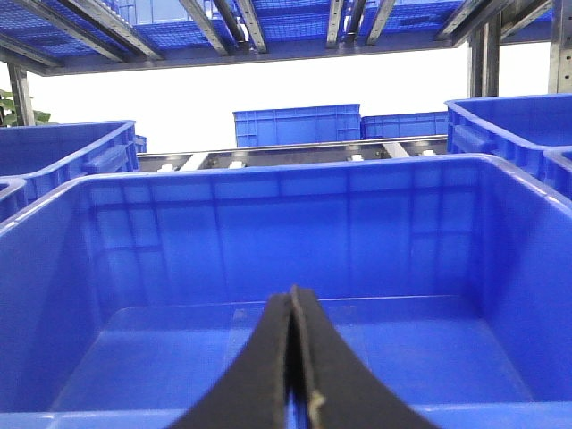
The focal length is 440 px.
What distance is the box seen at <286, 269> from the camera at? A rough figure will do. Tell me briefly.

I'd say 19 inches.

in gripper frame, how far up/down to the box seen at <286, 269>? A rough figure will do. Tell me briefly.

Go 7 inches down.

